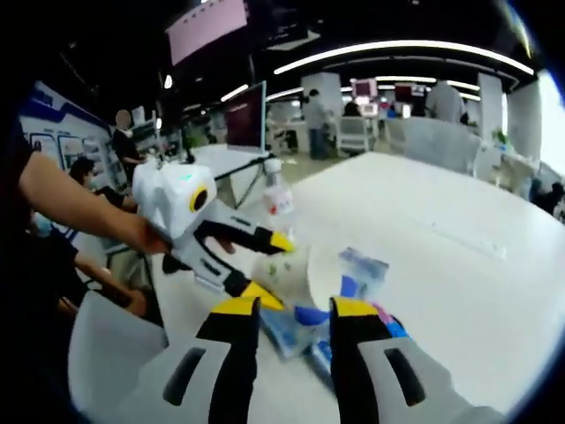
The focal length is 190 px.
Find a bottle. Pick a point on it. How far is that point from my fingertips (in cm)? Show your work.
Where the fingertips would meet: at (306, 291), depth: about 12.8 cm
Bottle: at (277, 198), depth: about 38.1 cm
Ahead = object depth - fingertip depth = 38.1 - 12.8 = 25.3 cm
Right of the fingertips: about -3.9 cm
Down from the fingertips: about -8.9 cm
Distance = sqrt(ahead^2 + right^2 + down^2) = sqrt(25.3^2 + (-3.9)^2 + (-8.9)^2) = 27.1 cm
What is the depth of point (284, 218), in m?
0.41
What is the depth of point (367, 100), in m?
2.68
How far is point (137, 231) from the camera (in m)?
0.16
